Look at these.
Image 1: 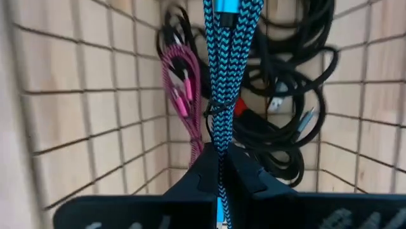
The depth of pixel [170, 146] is 21.5 cm.
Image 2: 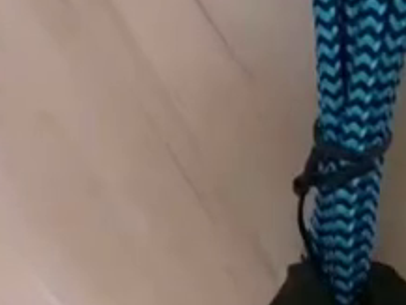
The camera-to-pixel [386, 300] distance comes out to 8.4 cm.
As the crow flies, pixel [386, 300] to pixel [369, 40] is 3.7 cm.
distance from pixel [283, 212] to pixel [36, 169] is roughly 4.6 cm
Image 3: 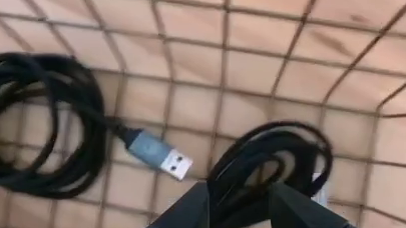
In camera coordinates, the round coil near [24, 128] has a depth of 20.0 cm.
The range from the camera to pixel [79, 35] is 20.3 cm.
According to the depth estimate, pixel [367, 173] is 18.5 cm from the camera.
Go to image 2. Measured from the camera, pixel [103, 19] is 10.1 cm away.
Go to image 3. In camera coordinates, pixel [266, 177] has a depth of 18.5 cm.
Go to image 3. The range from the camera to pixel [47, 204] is 19.3 cm.
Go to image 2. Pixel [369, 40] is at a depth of 7.9 cm.
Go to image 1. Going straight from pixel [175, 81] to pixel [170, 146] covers 7.8 cm.
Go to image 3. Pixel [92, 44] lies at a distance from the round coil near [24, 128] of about 6.6 cm.
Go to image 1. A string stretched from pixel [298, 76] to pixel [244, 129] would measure 6.2 cm.
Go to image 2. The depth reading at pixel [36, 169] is 11.5 cm.
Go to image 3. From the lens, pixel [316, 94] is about 19.2 cm away.
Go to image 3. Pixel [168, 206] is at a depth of 18.9 cm.
